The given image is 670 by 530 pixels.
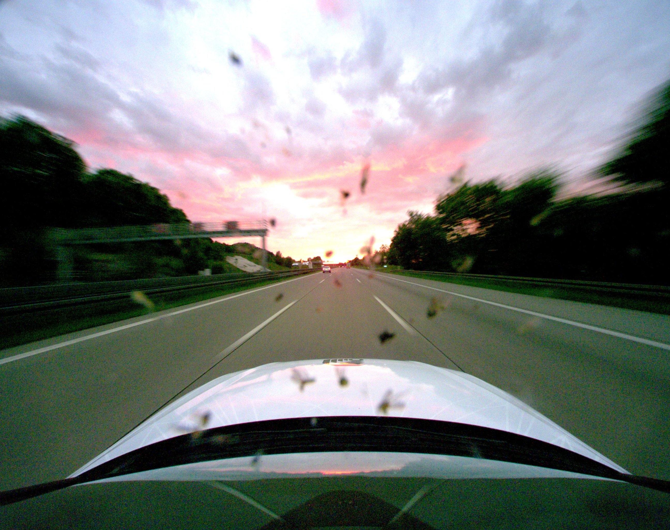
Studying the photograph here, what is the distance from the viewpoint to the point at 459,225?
25472 millimetres

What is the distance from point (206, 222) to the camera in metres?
28.1

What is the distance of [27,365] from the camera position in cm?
416

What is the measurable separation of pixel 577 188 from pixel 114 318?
84.2ft

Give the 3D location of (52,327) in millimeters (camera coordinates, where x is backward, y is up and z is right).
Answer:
(-6511, -1646, -7452)

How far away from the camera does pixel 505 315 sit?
721cm

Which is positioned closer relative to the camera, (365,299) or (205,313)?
(205,313)

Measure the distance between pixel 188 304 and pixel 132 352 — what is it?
687 cm

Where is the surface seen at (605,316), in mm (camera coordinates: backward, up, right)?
(-6717, -1408, 7133)

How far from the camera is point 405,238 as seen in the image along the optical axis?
159 feet

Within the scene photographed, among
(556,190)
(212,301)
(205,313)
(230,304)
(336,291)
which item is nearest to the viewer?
(205,313)

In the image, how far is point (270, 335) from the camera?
227 inches

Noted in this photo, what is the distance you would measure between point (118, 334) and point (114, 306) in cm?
337

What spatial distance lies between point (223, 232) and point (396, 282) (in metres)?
19.7

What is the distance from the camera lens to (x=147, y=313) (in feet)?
28.8

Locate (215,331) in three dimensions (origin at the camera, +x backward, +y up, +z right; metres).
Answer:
(-6.12, -1.64, -3.04)

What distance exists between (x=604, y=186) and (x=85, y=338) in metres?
19.9

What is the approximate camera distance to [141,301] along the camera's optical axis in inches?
399

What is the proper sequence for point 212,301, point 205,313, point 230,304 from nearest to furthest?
point 205,313
point 230,304
point 212,301

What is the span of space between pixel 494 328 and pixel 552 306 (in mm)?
4460

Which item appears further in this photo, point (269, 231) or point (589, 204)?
point (269, 231)

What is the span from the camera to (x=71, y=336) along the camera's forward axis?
600 cm

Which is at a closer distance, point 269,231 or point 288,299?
point 288,299
